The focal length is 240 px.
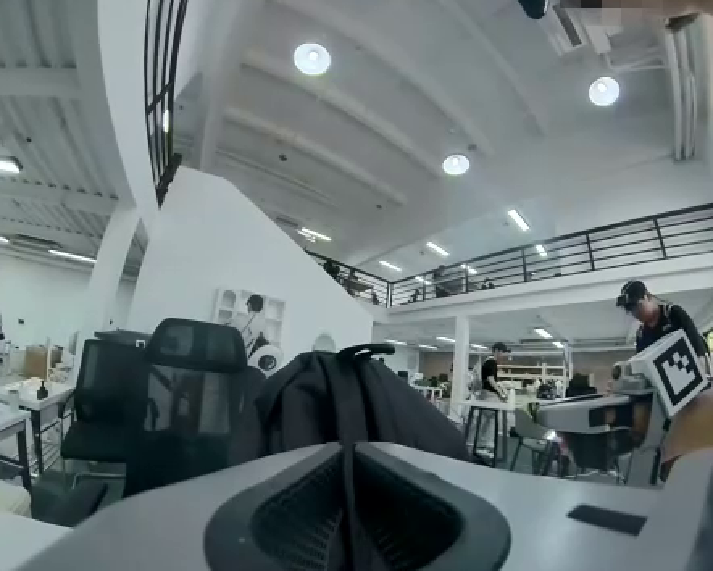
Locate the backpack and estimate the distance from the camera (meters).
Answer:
(344, 397), 0.209 meters

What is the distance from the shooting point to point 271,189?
6635mm

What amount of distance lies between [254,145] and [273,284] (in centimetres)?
397.3

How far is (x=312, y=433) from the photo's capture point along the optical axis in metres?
0.187

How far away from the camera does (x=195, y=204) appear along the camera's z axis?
315.4 centimetres

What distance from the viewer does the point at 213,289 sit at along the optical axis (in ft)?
9.909

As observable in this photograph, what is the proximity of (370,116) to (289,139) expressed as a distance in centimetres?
184.5

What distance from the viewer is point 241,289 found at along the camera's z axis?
3257 millimetres

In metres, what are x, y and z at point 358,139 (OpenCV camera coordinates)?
(0.078, -3.384, 5.341)

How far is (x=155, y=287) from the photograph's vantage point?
2589mm

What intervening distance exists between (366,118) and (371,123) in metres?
0.158

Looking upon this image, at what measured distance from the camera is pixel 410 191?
670.3cm

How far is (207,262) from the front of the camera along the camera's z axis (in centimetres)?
306.8

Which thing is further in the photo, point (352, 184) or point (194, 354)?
point (352, 184)

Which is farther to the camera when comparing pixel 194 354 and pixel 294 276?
pixel 294 276

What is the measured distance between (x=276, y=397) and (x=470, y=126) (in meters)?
6.105

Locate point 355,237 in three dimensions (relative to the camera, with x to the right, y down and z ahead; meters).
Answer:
(-0.023, -1.689, 8.631)

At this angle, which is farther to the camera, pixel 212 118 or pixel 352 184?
pixel 352 184
